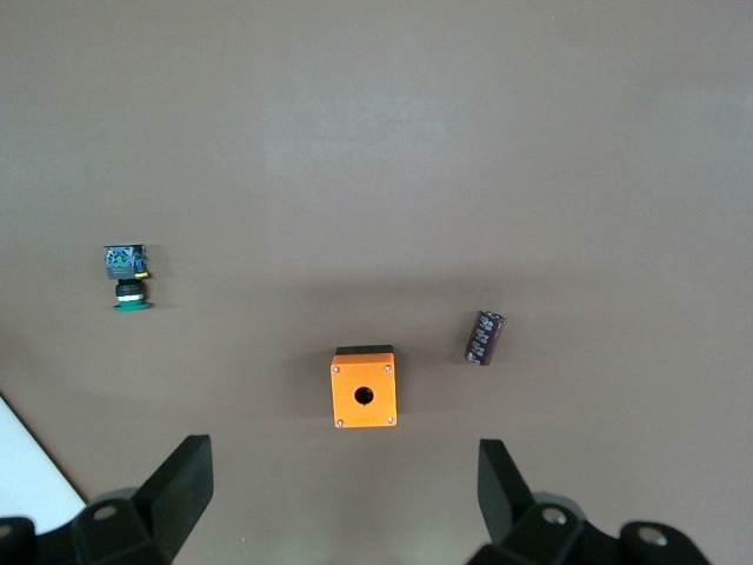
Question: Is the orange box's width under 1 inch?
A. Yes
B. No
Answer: B

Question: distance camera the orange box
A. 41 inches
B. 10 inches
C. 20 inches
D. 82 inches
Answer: C

